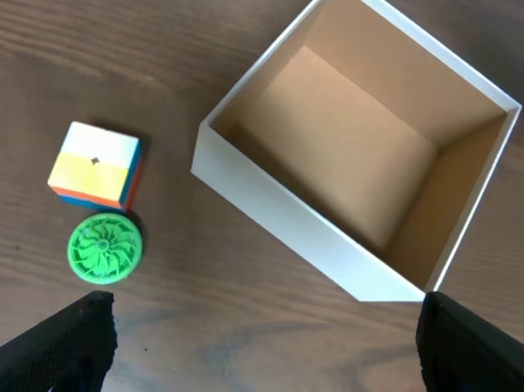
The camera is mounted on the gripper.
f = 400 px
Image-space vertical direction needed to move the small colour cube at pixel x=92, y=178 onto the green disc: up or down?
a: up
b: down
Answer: b
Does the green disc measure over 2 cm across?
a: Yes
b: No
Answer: a
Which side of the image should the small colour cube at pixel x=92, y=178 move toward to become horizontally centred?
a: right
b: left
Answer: a
